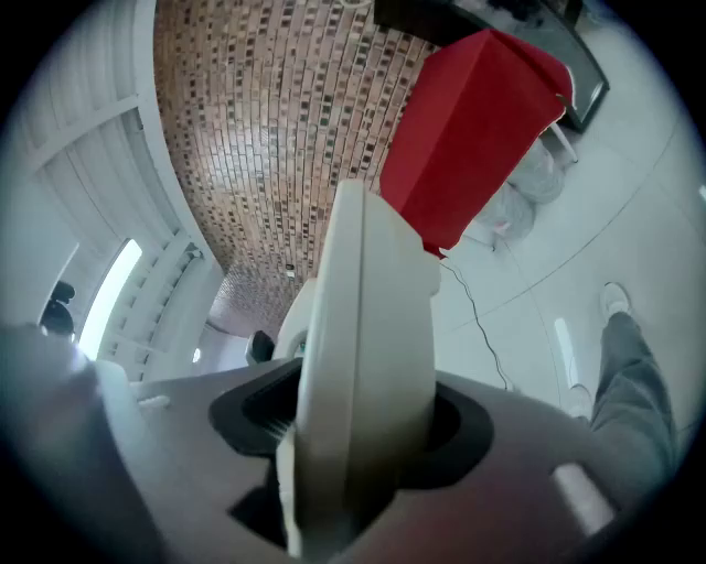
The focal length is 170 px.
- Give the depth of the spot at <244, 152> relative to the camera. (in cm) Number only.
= 85.6
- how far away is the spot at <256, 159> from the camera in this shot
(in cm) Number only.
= 90.7
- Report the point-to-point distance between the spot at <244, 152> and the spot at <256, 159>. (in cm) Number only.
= 10.2
